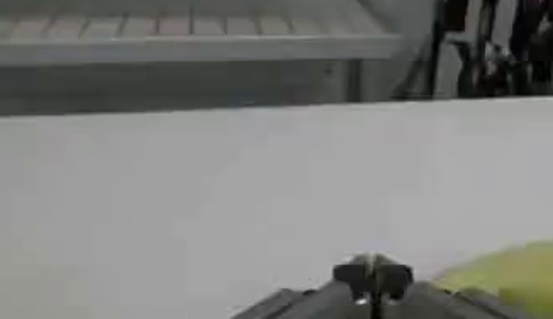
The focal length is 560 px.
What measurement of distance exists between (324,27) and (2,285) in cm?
79.0

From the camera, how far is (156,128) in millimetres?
469

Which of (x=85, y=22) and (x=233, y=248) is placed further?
(x=85, y=22)

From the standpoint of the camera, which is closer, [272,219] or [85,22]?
[272,219]

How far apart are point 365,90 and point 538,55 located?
0.409 meters

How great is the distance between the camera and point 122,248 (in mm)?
328

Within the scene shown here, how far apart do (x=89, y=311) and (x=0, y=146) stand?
8.16 inches

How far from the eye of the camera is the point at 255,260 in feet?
1.042

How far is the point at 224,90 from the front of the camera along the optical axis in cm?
129.2

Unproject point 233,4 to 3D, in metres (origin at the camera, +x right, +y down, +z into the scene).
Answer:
(-0.084, -0.308, 1.114)

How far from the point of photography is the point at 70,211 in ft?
1.185

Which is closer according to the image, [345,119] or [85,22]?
[345,119]

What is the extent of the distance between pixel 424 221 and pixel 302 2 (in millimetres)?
877

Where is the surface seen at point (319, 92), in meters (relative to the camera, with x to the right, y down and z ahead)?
(0.105, -0.159, 1.322)

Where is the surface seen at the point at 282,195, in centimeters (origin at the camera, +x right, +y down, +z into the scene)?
(0.5, 2.4, 37.8)

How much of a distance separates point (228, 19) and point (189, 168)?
2.190 feet

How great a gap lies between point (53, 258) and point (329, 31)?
744mm

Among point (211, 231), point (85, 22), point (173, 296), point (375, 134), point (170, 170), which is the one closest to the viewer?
point (173, 296)

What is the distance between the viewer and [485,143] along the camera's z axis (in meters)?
0.451

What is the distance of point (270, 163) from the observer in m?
0.416

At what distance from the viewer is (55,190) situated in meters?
0.381

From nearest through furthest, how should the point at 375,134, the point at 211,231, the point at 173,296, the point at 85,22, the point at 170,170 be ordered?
the point at 173,296 < the point at 211,231 < the point at 170,170 < the point at 375,134 < the point at 85,22

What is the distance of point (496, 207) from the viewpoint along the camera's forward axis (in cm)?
36.5
